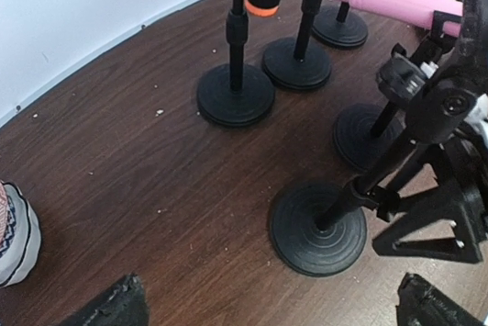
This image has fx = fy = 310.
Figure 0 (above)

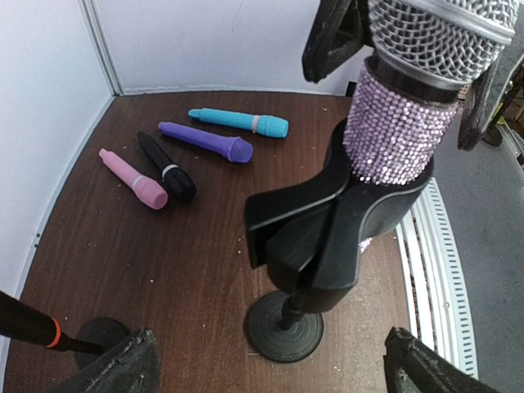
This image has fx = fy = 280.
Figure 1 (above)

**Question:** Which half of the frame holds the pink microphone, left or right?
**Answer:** left

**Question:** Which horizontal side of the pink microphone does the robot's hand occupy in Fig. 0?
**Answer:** left

